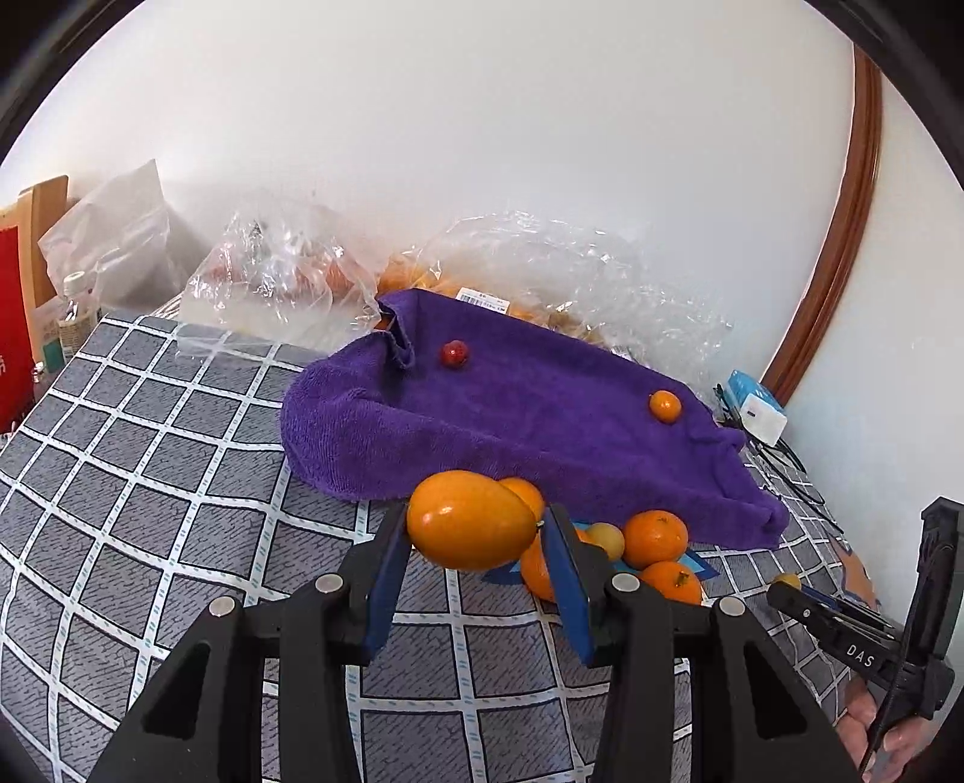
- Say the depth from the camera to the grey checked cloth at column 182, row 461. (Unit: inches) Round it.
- Depth: 6 inches.
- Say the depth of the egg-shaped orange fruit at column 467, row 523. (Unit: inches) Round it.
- Depth: 4 inches.
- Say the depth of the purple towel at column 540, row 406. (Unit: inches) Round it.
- Depth: 12 inches.
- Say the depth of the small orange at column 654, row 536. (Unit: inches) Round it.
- Depth: 7 inches.
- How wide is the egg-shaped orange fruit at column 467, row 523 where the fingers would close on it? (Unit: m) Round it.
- It's about 0.04 meters across.
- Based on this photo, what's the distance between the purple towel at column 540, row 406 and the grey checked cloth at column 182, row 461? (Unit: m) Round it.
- Just about 0.26 meters.
